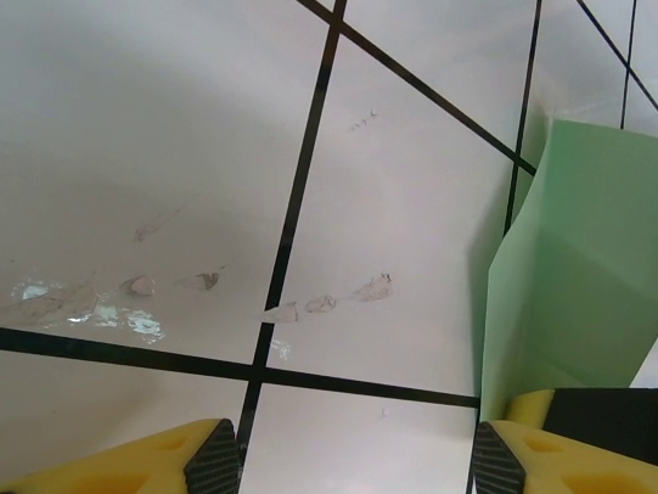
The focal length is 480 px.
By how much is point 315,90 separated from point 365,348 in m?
0.075

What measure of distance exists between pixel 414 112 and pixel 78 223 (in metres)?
0.107

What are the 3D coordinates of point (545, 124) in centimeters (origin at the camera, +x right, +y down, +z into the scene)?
(9.7, -5.5, 21.3)

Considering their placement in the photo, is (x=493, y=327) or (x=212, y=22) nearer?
(x=212, y=22)

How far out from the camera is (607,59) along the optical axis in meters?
0.257

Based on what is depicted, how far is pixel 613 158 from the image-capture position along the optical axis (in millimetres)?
204

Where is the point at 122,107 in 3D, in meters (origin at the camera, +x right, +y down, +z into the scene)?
(-0.043, -0.029, 0.103)

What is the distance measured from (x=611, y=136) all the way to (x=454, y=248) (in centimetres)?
9.8

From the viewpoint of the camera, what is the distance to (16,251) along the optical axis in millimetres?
91

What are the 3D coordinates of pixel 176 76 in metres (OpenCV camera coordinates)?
(-0.034, -0.038, 0.111)

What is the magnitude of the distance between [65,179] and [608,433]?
0.512 feet

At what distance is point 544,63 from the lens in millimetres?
214

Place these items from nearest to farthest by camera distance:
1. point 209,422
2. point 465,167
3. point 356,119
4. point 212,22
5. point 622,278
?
1. point 209,422
2. point 212,22
3. point 356,119
4. point 465,167
5. point 622,278

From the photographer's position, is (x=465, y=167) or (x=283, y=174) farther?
(x=465, y=167)

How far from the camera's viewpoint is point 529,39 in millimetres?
206

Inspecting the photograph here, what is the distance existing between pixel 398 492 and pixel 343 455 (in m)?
0.029

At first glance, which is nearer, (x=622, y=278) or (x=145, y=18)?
(x=145, y=18)

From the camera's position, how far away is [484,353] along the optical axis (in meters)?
0.179

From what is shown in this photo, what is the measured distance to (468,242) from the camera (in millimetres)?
176

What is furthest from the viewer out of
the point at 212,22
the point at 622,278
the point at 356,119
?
the point at 622,278

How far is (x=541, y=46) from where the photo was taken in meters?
0.213

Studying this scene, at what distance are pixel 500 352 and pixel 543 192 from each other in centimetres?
7.5

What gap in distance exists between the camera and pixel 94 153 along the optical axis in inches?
3.92
